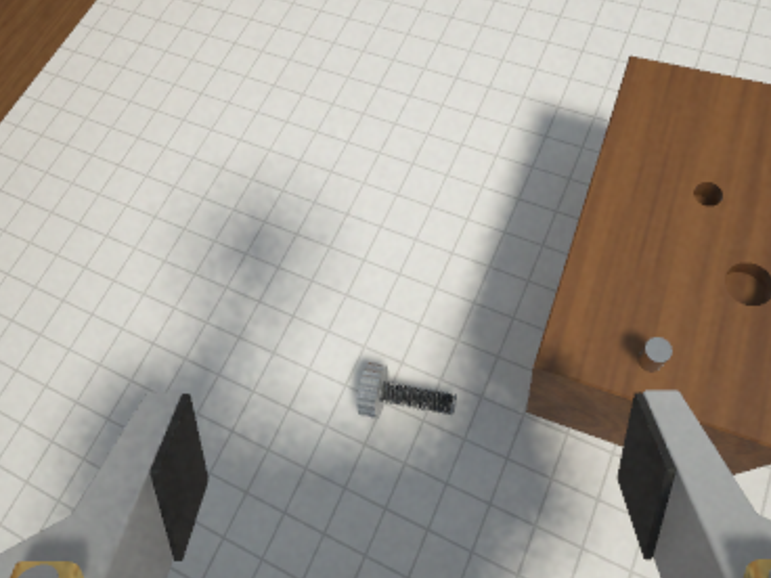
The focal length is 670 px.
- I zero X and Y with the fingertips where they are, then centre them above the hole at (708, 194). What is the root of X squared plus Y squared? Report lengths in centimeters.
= 8
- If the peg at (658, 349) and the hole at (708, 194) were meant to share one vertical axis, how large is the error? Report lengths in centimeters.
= 4
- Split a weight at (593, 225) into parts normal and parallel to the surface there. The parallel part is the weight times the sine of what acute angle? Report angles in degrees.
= 0
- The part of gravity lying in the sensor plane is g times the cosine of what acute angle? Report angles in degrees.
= 68
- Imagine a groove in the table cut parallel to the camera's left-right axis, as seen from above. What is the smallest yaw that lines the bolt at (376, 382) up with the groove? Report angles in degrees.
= 12
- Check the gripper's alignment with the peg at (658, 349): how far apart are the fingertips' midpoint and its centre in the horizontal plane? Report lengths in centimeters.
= 5
